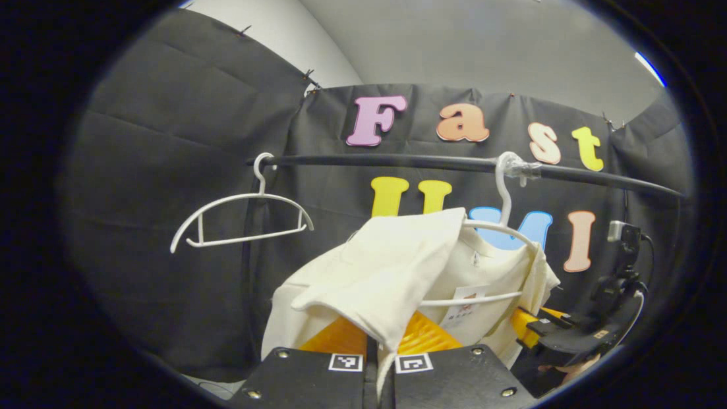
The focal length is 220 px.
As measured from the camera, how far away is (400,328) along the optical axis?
0.305 ft

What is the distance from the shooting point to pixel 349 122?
1024 mm

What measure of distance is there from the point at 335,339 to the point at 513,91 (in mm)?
2581

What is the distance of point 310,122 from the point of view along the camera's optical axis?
107.9cm

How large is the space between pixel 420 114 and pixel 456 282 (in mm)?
934

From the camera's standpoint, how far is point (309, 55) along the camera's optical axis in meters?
1.16

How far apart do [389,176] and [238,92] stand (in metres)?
0.82

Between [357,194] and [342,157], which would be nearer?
[342,157]

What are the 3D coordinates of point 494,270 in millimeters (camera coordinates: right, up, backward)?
(166, -99, -222)

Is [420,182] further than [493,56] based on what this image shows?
No

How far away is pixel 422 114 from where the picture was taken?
906mm

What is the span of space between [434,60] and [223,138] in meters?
2.01

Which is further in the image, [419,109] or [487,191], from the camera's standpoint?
[419,109]

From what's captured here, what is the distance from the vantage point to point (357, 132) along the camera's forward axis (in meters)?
0.99

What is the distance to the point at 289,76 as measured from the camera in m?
0.94

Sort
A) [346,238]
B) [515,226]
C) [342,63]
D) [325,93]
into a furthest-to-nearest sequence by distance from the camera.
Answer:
[342,63]
[325,93]
[346,238]
[515,226]

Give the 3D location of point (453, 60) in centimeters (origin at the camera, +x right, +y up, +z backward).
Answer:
(84.6, 159.2, -144.4)

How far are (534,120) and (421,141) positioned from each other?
0.62 metres

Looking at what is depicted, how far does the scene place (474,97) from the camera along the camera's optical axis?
0.83 m

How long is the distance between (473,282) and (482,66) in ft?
7.34

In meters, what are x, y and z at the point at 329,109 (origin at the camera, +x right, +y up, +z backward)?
(-0.200, 0.609, -1.070)

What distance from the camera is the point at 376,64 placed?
5.909 ft

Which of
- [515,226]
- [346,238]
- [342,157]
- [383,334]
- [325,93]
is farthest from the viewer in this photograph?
[325,93]
